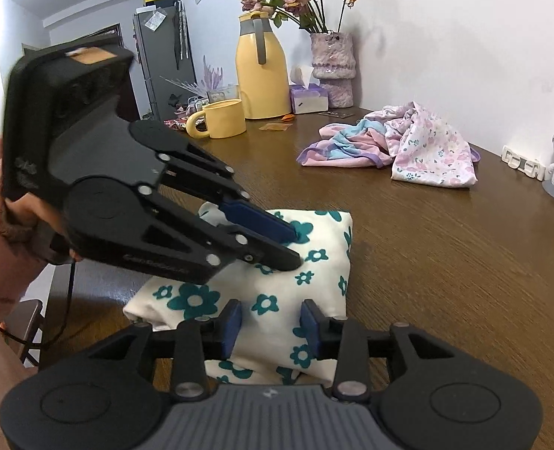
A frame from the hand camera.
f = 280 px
**Locate the yellow mug with one point.**
<222, 119>

**Straight-line distance, pixel <186, 170> to the table at <440, 257>? Roughly is fine.**
9 in

**So how far away from us is pixel <411, 174> in this picture? Roughly is fine.**
14 in

**Do you have the yellow jug in sight?**
Yes

**Need to know the nearer one: pixel <98, 294> or pixel <138, 171>.**
Pixel <138, 171>

